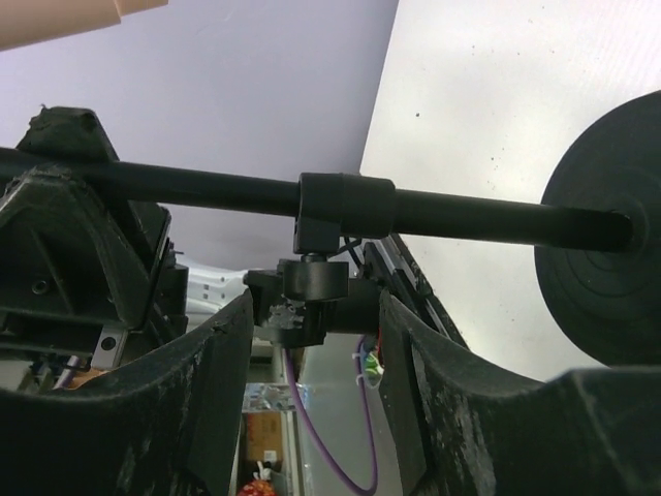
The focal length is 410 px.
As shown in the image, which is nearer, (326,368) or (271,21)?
(271,21)

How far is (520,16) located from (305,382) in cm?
77.7

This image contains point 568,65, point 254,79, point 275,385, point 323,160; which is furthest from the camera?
point 275,385

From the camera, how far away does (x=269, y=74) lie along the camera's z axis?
590 millimetres

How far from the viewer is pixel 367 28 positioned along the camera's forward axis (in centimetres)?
57.6

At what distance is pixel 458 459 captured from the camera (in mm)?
60

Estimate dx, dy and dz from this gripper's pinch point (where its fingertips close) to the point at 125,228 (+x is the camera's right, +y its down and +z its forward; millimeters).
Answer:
(-77, -28, 11)

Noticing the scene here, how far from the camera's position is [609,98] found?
19.5 centimetres

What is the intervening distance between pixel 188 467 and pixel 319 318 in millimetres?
331

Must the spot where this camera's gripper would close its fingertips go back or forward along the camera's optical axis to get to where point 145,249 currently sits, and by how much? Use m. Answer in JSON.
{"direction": "forward", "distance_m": 0.028}

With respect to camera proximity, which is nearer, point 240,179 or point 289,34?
point 240,179

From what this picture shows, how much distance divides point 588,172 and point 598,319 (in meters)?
0.063

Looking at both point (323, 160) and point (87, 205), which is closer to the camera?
point (87, 205)

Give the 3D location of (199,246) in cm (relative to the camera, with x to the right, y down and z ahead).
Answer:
(-23.6, -0.7, 71.7)

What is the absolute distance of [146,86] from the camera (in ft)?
1.881

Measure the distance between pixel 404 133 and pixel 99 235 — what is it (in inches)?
14.63

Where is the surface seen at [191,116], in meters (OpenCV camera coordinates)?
(-0.212, -0.200, 0.603)

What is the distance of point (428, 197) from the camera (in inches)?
5.33

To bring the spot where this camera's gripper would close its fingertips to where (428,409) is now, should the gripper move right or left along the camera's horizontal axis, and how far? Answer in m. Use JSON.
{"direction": "right", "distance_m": 0.024}

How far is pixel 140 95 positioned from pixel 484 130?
498mm

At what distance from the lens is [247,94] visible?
60.0cm

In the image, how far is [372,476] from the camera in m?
0.430

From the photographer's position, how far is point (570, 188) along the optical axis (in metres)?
0.181

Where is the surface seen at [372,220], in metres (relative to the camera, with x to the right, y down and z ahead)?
(0.012, -0.009, 0.128)

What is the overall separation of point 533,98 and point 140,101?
53.7 centimetres

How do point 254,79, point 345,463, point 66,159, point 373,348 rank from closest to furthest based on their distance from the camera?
point 66,159 < point 373,348 < point 345,463 < point 254,79

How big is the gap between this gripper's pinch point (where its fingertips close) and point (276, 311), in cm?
25.3
